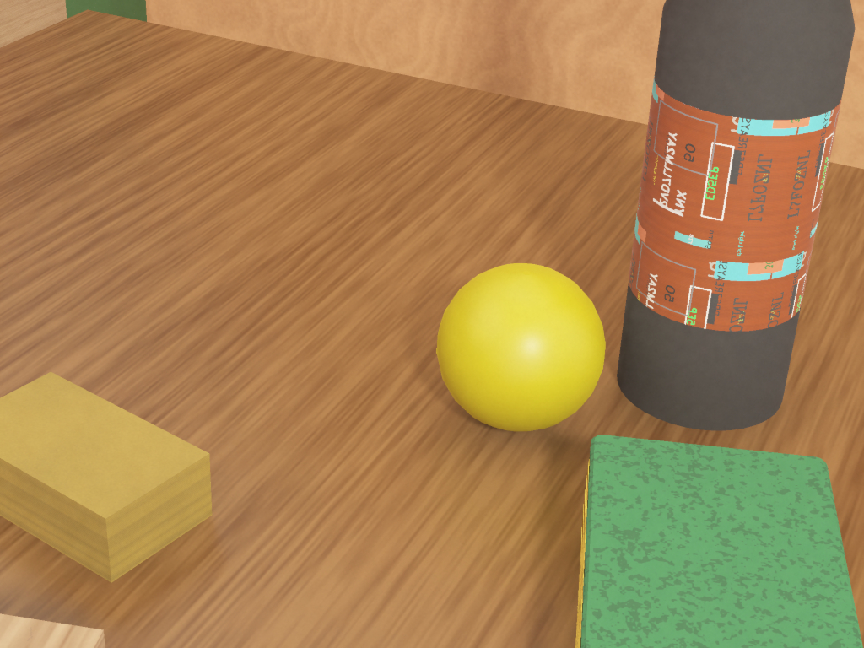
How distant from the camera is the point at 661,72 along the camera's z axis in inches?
18.13

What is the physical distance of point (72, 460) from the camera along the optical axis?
430 mm

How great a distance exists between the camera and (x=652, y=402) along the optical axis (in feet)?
1.654

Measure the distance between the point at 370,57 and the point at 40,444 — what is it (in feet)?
1.625

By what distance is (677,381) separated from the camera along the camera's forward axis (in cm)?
49.4

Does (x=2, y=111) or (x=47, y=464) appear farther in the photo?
(x=2, y=111)

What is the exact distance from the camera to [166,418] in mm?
493

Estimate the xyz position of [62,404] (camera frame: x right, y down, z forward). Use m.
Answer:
(-0.116, 0.025, 0.456)

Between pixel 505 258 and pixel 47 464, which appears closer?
pixel 47 464

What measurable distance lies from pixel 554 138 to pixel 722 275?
0.264 m

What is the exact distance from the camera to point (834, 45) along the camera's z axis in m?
0.438

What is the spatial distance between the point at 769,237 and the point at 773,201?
0.013 metres

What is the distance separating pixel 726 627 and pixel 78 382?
0.251 meters

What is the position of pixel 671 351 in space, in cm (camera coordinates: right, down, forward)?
(8.1, 0.9, 49.1)

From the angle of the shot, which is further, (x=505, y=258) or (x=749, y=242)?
(x=505, y=258)

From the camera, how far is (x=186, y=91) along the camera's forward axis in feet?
2.476

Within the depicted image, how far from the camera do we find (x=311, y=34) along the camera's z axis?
89.3cm
